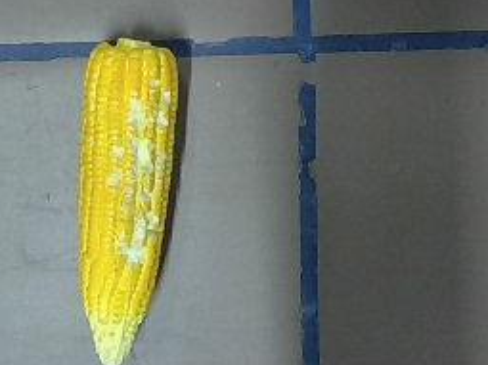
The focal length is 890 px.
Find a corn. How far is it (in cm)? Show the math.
Pixel: (133, 75)
Edge pixels: (80, 199), (168, 206)
Apparent span = sqrt((168 - 80)**2 + (206 - 199)**2) = 88 px
Actual span ~ 4.7 cm
Distance from the camera = focal length * actual span / apparent span = 890 * 4.7 / 88 = 47.5 cm
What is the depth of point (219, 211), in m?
0.513
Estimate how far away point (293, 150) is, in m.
0.508
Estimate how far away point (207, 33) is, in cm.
50.3
